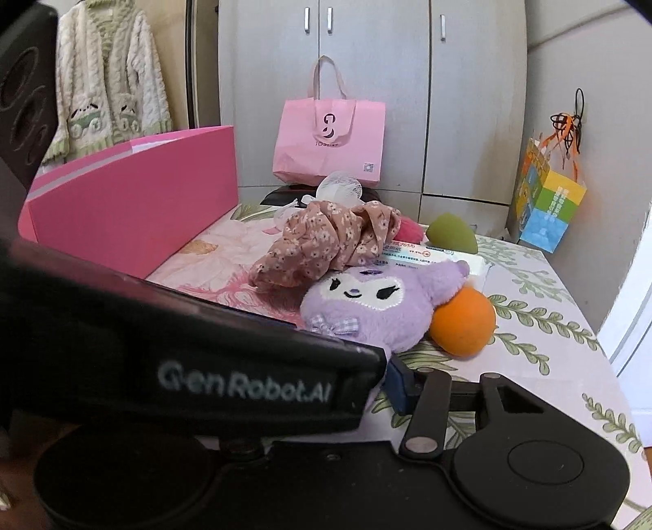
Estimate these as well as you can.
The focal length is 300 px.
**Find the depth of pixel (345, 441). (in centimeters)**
Looks like 10.7cm.

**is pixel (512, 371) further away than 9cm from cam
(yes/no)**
Yes.

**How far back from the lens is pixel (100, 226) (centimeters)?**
Approximately 14.2cm.

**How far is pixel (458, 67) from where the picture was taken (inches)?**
22.1in or so.

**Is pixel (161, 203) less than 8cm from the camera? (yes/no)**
No.

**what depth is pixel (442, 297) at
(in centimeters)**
Somewhere near 13.6cm.

